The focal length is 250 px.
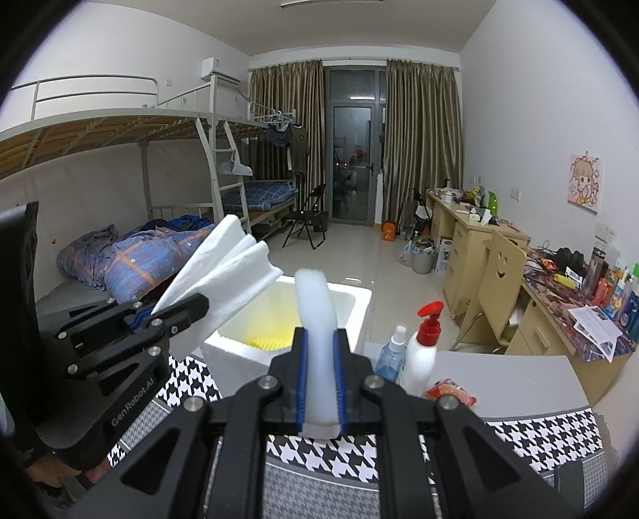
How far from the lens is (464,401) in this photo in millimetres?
291

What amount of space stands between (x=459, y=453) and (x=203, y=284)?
0.171 metres

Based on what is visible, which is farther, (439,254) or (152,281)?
(439,254)

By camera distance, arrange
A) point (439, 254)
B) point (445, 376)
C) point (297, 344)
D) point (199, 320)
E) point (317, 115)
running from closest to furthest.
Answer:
point (297, 344)
point (199, 320)
point (445, 376)
point (439, 254)
point (317, 115)

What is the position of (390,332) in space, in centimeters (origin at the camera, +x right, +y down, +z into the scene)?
(48.4, 41.4, 159.3)

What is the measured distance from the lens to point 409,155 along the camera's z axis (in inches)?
120.05

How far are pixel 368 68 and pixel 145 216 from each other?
3627mm

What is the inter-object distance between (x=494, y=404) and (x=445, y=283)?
1858 millimetres

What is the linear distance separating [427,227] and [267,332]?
2.830m

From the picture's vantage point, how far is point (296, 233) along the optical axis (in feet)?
11.311

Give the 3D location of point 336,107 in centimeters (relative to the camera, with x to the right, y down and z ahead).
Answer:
(24.9, -253.1, 316.1)

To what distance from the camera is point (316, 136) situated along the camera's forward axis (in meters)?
3.254

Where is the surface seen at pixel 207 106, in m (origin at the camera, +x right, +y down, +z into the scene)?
(-1.465, -2.155, 2.405)

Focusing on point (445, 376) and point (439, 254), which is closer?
point (445, 376)

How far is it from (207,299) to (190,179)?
3.042 m

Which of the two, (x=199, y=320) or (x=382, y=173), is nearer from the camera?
(x=199, y=320)

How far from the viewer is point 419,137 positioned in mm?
2915

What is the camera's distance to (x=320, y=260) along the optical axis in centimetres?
262.3

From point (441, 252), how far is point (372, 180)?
1792 mm

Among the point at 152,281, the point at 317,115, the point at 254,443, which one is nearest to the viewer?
the point at 254,443

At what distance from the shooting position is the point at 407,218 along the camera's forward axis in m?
3.088

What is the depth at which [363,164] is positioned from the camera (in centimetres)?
345.7

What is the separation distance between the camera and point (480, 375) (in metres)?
0.362
